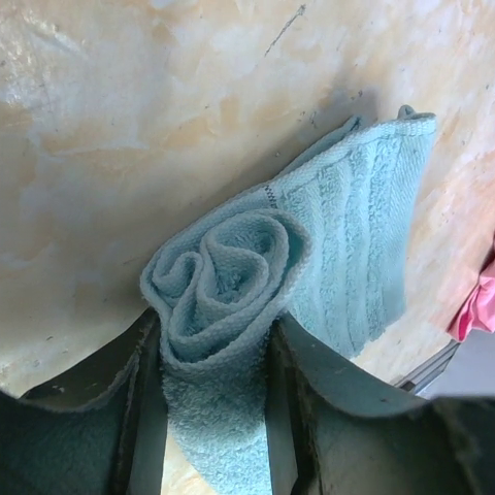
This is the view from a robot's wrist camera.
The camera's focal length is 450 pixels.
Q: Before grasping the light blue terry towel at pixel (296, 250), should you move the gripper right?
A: Yep.
